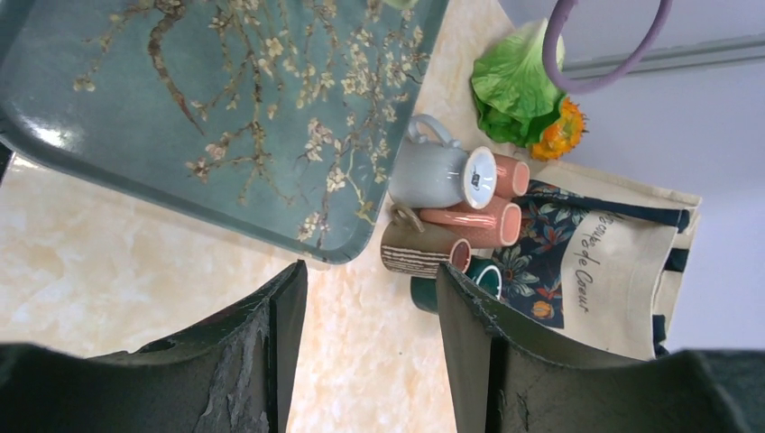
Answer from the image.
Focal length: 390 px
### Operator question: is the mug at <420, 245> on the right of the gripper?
yep

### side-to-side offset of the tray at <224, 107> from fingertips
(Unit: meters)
0.115 to the left

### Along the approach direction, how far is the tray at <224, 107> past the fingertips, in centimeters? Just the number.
17.3

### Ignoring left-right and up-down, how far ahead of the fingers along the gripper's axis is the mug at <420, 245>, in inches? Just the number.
6.6

